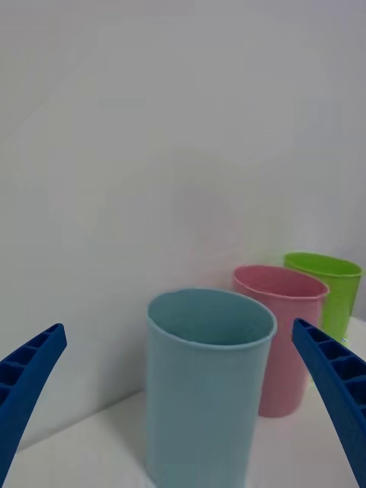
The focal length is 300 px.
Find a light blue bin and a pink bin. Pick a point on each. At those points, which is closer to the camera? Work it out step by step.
Light blue bin: pixel (206, 397), depth ≈ 32.4 cm
Pink bin: pixel (290, 358), depth ≈ 47.8 cm
Depths: 32.4 < 47.8
Closer: light blue bin
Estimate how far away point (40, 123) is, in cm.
34.7
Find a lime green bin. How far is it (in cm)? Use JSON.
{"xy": [336, 290], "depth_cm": 58.1}
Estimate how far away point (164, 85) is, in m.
0.434
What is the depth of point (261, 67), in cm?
54.6
